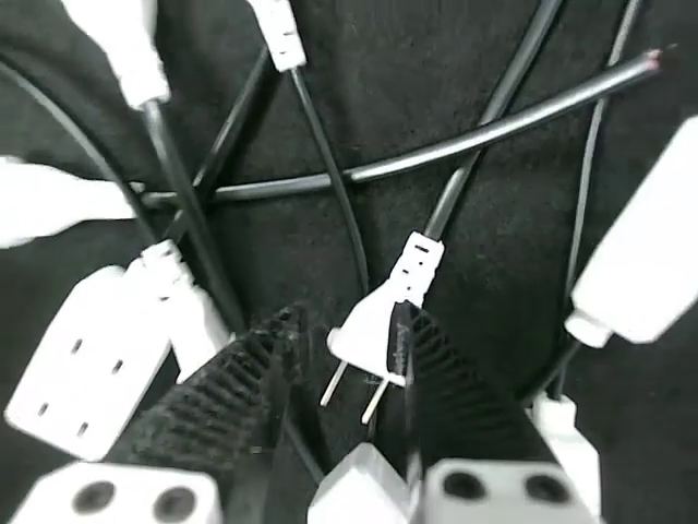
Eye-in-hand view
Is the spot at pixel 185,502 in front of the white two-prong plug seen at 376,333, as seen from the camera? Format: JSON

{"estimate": true}

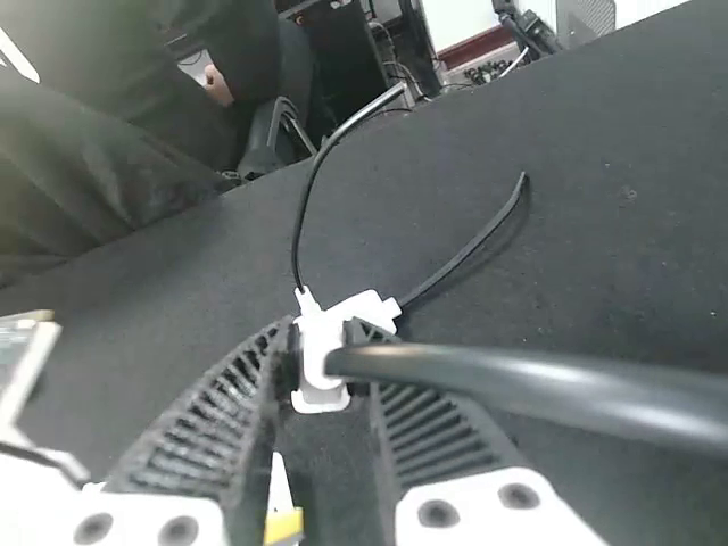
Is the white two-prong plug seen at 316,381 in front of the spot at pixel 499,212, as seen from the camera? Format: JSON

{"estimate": true}

